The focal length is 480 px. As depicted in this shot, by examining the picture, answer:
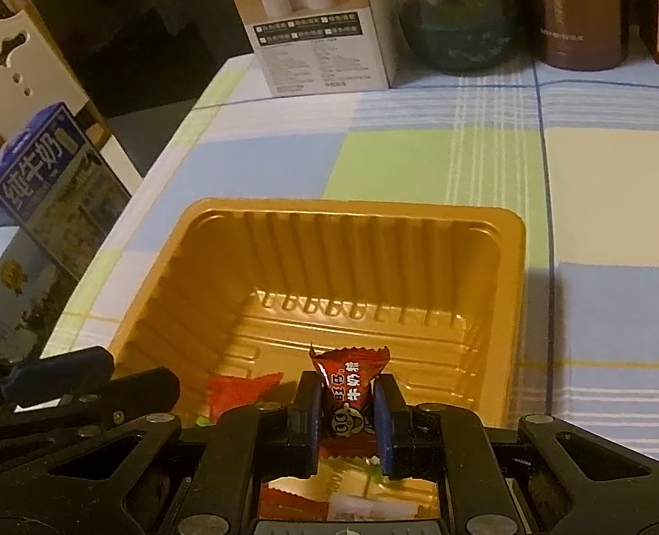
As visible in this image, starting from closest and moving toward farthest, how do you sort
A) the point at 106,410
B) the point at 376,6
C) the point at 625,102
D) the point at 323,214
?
1. the point at 106,410
2. the point at 323,214
3. the point at 625,102
4. the point at 376,6

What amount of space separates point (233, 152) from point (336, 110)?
0.109 meters

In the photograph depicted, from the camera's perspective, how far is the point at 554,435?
0.257 ft

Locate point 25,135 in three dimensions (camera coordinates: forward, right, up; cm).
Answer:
(71.6, -53.3, 22.8)

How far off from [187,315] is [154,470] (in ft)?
0.773

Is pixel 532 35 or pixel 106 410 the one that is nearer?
pixel 106 410

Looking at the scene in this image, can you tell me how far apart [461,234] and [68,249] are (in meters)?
0.745

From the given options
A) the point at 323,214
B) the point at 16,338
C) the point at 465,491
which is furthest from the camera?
the point at 16,338

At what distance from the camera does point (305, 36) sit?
438mm

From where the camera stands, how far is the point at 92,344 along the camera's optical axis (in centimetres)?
35.9

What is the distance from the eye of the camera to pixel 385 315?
305mm

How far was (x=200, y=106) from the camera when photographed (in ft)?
1.826

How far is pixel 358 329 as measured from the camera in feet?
0.996

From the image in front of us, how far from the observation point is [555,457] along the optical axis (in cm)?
7.1

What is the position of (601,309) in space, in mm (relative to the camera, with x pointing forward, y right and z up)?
(261, 162, -25)

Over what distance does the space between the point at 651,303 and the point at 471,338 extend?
117 millimetres

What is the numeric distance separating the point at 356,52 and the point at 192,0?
0.355m

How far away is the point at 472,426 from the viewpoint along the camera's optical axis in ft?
0.281

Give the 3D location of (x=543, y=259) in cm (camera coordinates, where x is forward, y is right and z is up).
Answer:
(29.6, 13.8, 0.5)

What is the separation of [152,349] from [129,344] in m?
0.017

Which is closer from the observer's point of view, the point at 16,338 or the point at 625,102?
the point at 625,102

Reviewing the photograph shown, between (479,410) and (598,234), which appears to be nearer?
(479,410)

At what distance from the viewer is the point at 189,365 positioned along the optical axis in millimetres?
296
